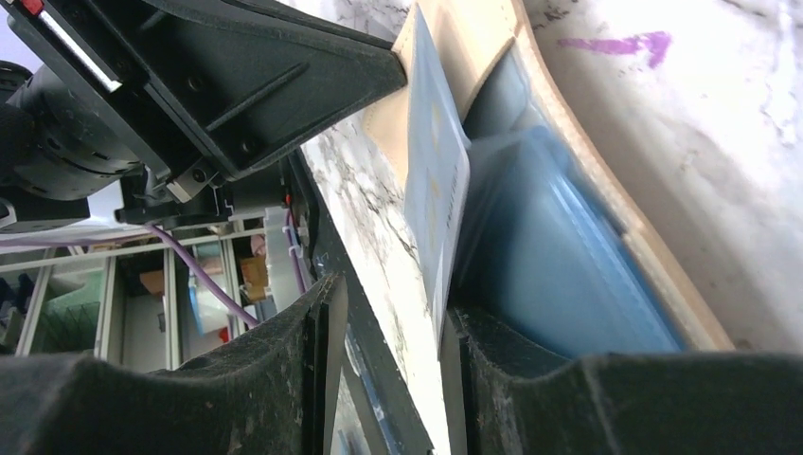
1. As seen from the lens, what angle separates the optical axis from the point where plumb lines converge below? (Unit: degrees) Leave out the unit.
68
